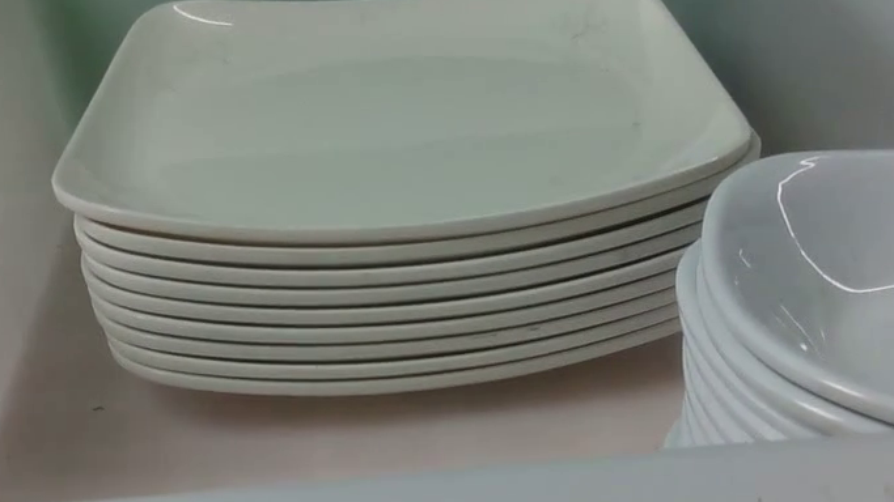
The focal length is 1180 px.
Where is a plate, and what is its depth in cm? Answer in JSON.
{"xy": [508, 105], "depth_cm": 47.2}
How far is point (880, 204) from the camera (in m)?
0.29
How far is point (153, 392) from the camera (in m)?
0.42
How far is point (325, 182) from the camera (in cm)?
43.1
